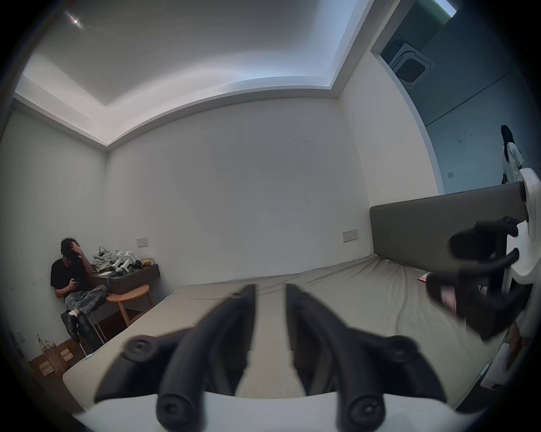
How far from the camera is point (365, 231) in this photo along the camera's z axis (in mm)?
1445

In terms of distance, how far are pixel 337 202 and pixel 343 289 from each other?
2.741 feet

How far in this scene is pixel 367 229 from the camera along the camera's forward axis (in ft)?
4.742

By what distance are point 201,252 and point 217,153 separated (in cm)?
97.2

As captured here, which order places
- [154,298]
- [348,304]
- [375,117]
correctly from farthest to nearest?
[154,298] > [375,117] > [348,304]

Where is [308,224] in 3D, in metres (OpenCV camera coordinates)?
(0.345, 0.067, 1.440)

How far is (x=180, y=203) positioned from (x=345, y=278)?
161.8cm

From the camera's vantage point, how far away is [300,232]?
1.435 metres

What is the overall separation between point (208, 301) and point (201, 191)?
0.983 metres

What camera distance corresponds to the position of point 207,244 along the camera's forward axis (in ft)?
4.630

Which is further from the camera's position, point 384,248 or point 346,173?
point 346,173

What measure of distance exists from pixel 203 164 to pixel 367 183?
65.58 inches

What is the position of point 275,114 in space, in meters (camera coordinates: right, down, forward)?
(0.056, -1.087, 1.476)

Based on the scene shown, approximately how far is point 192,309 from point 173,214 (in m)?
0.945

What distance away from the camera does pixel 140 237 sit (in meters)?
1.392

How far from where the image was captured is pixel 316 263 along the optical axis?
1.426m

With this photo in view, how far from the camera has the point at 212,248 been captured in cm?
141.1

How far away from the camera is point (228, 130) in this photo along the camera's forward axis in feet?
4.779

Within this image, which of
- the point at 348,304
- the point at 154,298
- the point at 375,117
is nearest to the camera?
the point at 348,304

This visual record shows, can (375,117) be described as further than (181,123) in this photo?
No

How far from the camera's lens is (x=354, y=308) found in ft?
2.223

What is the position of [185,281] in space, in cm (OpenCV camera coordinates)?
(-86.4, 66.4, 139.1)
